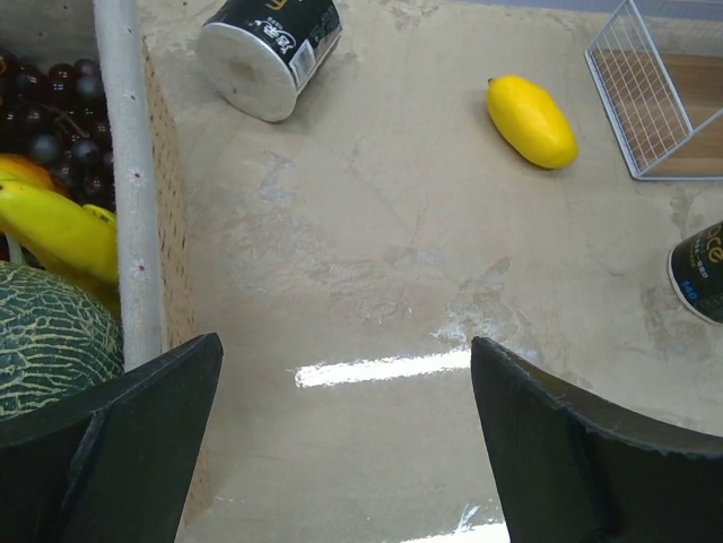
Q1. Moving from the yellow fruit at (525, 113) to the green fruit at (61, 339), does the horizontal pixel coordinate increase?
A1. No

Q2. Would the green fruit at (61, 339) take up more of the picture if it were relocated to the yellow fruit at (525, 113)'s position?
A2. No

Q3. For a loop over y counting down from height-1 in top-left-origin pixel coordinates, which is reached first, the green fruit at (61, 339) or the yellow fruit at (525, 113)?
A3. The green fruit

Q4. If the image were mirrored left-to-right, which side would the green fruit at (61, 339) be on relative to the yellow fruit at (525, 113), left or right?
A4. Right

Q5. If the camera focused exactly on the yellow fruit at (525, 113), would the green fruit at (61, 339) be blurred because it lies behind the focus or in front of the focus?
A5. In front of the focus

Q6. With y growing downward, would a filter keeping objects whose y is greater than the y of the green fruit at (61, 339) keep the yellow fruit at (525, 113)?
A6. No

